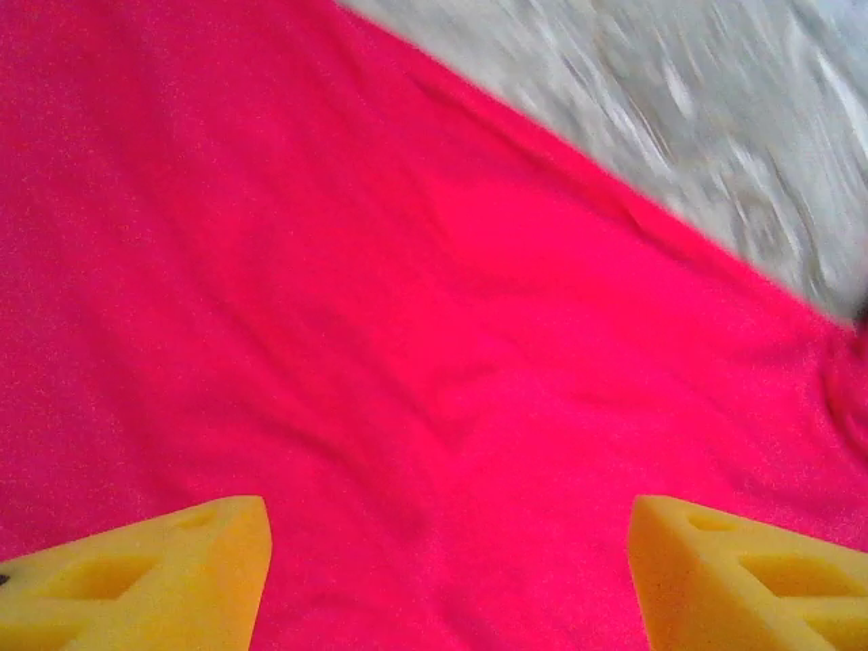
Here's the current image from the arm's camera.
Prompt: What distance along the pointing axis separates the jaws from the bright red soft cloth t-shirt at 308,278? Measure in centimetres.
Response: 11.8

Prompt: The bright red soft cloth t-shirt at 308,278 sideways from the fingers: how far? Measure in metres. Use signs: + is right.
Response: -0.052

